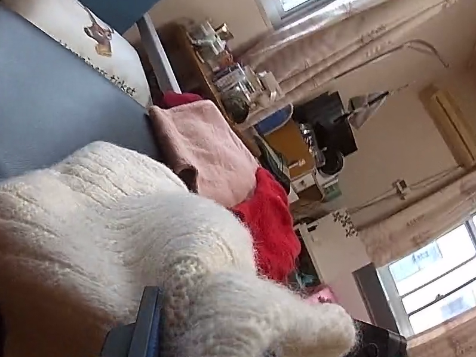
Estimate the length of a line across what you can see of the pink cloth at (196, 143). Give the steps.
Real span ≈ 23.2 cm
Edge pixels: (171, 108), (240, 202)
Span in pixels = √((240 − 171)² + (202 − 108)²) = 117 px
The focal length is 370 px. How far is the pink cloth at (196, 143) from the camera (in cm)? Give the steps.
Depth = focal length × real span / span in pixels = 370 × 23.2 / 117 = 73.4 cm
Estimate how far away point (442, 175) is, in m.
2.598
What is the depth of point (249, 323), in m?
0.095
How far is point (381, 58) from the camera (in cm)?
191.7
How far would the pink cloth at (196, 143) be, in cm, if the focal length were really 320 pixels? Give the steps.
Depth = focal length × real span / span in pixels = 320 × 23.2 / 117 = 63.5 cm
